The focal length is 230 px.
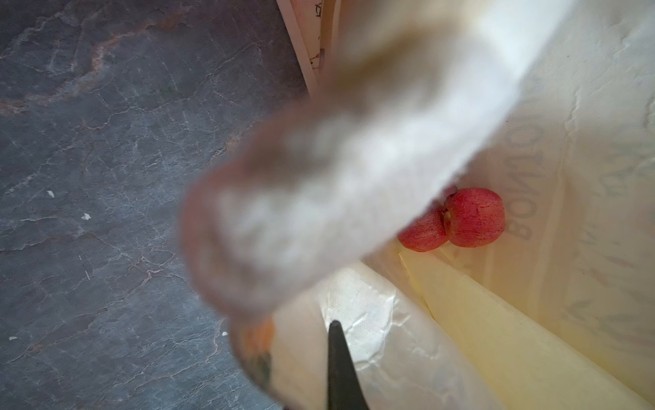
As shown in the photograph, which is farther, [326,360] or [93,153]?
[93,153]

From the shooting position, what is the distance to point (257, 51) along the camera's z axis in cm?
21.3

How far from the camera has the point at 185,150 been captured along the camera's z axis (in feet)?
0.717

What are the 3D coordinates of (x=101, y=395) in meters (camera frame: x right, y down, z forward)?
(-0.254, 0.204, 0.260)

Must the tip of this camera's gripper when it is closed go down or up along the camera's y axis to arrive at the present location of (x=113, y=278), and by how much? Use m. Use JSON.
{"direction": "down", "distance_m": 0.020}

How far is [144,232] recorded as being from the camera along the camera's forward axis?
22.8cm

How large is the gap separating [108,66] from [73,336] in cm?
25.1

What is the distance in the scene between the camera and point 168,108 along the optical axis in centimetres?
20.6

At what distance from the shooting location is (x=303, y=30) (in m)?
0.215

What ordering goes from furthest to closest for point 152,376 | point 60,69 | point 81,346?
point 152,376
point 81,346
point 60,69

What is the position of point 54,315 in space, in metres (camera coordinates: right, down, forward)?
(-0.266, 0.103, 0.225)

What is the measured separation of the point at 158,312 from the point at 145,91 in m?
0.212

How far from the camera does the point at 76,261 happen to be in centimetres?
21.8

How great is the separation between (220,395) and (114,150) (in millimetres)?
302

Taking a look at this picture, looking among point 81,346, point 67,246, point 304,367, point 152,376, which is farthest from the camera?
point 152,376

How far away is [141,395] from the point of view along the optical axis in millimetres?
273

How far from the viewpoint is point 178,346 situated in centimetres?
26.9

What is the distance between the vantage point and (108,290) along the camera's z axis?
0.233m

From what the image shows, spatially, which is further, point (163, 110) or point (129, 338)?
point (129, 338)

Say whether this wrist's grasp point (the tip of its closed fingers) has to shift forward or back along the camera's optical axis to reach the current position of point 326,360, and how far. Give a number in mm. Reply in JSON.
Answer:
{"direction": "back", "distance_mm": 19}

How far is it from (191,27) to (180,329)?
0.289m

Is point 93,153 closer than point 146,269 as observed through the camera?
Yes

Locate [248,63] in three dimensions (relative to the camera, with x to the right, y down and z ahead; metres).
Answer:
(-0.070, -0.121, 0.214)

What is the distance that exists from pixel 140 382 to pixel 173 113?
11.40 inches

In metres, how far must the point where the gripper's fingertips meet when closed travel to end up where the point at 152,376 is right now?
0.302

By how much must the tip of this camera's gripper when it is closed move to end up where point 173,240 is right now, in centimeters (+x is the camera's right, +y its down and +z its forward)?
(-15.5, -1.6, 14.3)

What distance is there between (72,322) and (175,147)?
0.650ft
